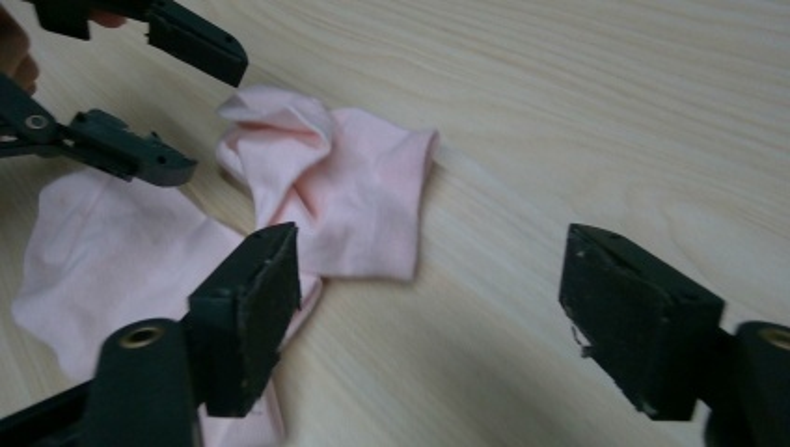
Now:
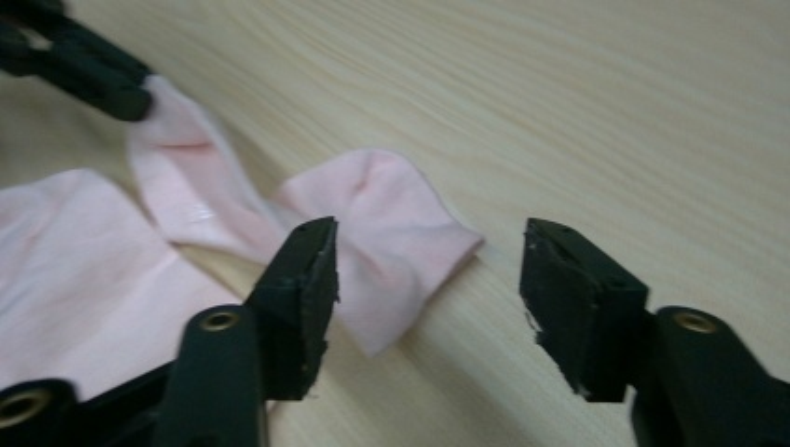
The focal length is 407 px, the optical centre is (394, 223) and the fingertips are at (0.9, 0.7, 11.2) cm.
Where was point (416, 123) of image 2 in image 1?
[411, 77]
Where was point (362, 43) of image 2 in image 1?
[357, 15]
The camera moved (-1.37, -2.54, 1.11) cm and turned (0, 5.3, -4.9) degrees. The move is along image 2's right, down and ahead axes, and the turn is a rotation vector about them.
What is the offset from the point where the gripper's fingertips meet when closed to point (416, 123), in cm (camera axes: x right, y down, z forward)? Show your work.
Match in image 1: (411, 77)
Lens distortion: small
Corrected for the turn = (411, 77) rotated by (0, -5.3, 4.9) degrees = (386, 78)
Shift in y = 78 - 123 = -45 px
Pixels from centre = 78 - 223 = -145 px
Depth = (focal length × move down - pixels from centre × move ahead) / shift = (407 × (-2.54) - (-145) × 1.11) / (-45) = (-1033.78 - (-160.95)) / (-45) = -872.83 / (-45) = 19.4 cm
Right of the camera = (x - centre x) × depth / focal length = (416 - 394) × 19.4 / 407 = 1.0 cm
Down from the camera = (y - centre y) × depth / focal length = (123 - 223) × 19.4 / 407 = -4.8 cm
Offset = (right, down, depth) - fingertips = (1.0, -4.8, 19.4) - (0.9, 0.7, 11.2) = (0.1, -5.5, 8.2) cm
Between the fingers? no
